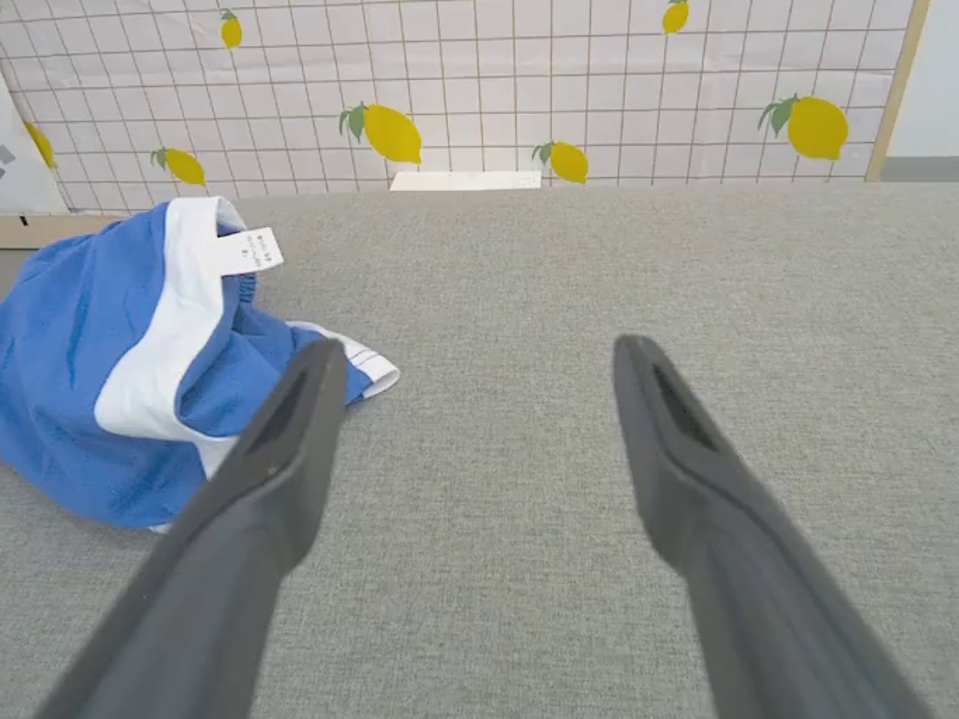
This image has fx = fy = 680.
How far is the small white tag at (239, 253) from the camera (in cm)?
28.0
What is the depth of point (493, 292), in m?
0.38
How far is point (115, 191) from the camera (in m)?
1.12
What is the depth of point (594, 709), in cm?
20.9
